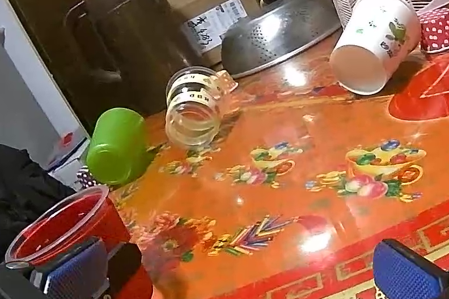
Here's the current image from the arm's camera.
**Which border of the frame, right or left, lies nearest the white paper cup @ (376, 41)?**
right

**Trading the positions of the green cup @ (117, 145) and the steel colander, which of them, the steel colander or the green cup @ (117, 145), moves to the right?**
the green cup

**If a photographer sorted just the small red dotted cup @ (442, 29) and the steel colander into near and far layers, would the small red dotted cup @ (442, 29) go in the foreground or the background?**
the foreground

**Viewing this photo on a small screen that starts at the top and scrolls down, which of the green cup @ (117, 145) or the small red dotted cup @ (442, 29) comes into view first?**
the small red dotted cup

**To make the green cup @ (117, 145) bump the steel colander by a sideways shove, should the shove go leftward or rightward, as the camera sees it?**
rightward

**To get the white paper cup @ (376, 41) out of the picture by the longest sideways route, do I slide it left or right?**
left

